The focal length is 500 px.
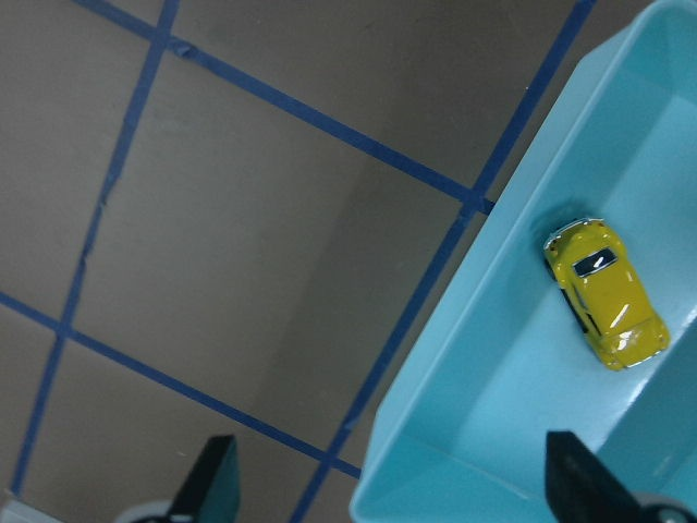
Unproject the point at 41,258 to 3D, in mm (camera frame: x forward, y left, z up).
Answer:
(399, 249, -1)

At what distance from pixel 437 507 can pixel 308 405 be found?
4.91 inches

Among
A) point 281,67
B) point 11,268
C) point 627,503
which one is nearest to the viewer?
point 627,503

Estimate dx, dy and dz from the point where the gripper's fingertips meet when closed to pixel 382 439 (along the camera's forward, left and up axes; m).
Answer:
(0.155, -0.006, -0.053)

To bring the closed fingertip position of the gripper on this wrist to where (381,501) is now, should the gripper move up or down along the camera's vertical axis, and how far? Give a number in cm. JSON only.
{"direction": "down", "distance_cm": 9.3}

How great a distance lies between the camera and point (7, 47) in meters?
0.356

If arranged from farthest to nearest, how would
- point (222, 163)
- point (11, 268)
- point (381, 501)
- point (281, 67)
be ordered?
point (11, 268) > point (222, 163) > point (281, 67) > point (381, 501)

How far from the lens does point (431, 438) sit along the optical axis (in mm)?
397

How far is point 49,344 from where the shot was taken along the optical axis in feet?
1.379

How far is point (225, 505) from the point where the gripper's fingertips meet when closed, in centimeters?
5.3

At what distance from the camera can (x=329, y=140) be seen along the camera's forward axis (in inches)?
13.68

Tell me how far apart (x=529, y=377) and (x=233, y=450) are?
28.8 centimetres

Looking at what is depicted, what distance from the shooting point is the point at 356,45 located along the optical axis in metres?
0.329

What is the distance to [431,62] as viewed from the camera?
32.6 cm

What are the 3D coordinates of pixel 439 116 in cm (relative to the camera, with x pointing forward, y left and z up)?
(33.5, -5.6, 9.4)

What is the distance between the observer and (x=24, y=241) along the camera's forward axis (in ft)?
1.300

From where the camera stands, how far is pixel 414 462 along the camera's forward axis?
37.2cm

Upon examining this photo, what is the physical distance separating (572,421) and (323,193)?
0.253 metres

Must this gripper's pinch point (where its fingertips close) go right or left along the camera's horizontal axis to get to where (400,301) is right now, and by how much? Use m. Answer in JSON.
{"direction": "right", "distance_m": 0.023}

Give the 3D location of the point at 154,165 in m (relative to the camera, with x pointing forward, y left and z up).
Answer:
(0.367, 0.147, 0.068)

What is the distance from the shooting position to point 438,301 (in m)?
0.370

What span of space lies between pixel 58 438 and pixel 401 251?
0.351 meters

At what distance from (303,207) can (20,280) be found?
0.245 meters

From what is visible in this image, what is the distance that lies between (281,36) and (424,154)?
122mm

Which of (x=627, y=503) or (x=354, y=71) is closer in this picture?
(x=627, y=503)

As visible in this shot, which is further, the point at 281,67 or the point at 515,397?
the point at 515,397

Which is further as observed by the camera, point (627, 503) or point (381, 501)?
point (381, 501)
